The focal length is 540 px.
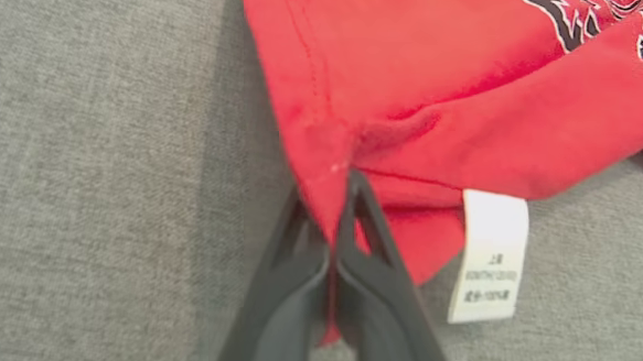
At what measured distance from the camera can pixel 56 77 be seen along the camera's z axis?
0.128m

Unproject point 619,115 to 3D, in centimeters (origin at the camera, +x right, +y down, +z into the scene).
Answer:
(10.4, -2.3, 18.8)

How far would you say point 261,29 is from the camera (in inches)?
6.07

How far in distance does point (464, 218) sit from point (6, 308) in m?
0.104

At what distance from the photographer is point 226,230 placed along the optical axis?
129mm

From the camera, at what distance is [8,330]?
0.099m

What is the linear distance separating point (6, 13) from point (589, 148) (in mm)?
175

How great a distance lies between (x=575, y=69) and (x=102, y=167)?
16.1 cm

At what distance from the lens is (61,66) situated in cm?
13.0

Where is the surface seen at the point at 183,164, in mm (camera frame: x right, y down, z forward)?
(-34, -4, 132)

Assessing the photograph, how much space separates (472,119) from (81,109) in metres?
0.106

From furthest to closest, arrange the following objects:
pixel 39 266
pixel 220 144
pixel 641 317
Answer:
pixel 641 317 > pixel 220 144 > pixel 39 266

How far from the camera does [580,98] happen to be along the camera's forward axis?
187mm

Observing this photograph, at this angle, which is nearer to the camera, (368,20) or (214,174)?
(214,174)

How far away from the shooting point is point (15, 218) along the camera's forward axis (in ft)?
0.357

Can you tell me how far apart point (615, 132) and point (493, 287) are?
8.6cm

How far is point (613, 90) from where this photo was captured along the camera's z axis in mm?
194

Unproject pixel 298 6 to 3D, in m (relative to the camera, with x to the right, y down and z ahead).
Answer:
(-0.007, -0.057, 0.173)

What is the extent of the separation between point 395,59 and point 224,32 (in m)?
0.054

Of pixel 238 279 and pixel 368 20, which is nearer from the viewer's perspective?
pixel 238 279

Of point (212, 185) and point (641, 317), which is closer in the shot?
point (212, 185)

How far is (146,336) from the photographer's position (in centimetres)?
11.0

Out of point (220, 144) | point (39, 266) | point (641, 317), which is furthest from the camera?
point (641, 317)
